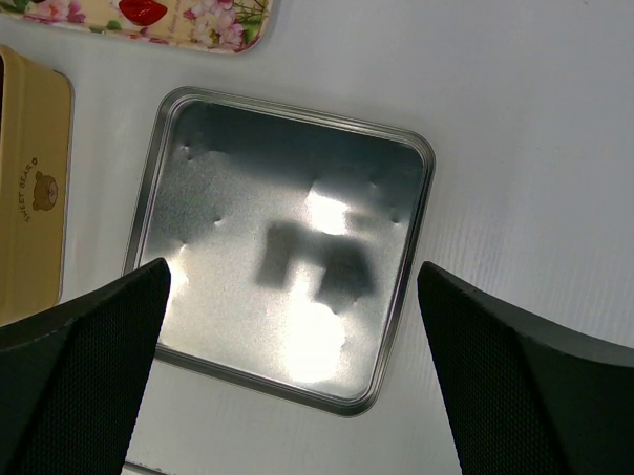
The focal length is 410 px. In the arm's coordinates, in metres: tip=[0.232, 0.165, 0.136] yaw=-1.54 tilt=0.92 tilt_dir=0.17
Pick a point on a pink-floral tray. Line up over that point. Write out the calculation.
Pink-floral tray: pixel (215, 16)
Spot straight below the gripper: (327, 255)
Gap right in the image: about -0.075 m
Gap up in the image: about 0.161 m
Image right, in the arm's axes = (cos(yaw), sin(yaw)) = (cos(-1.54), sin(-1.54)) = (0.031, -1.000)
Image up, in the arm's axes = (-sin(yaw), cos(yaw)) = (1.000, 0.031)
Move = gap right * image right + gap up * image up = -0.075 * (0.031, -1.000) + 0.161 * (1.000, 0.031) = (0.159, 0.080) m
Goal = tip + move = (0.232, 0.165) + (0.159, 0.080) = (0.391, 0.245) m
Length of the move = sqrt(0.159^2 + 0.080^2) = 0.178 m
Lined up already (within 0.02 m)? 0.178 >= 0.02, so no
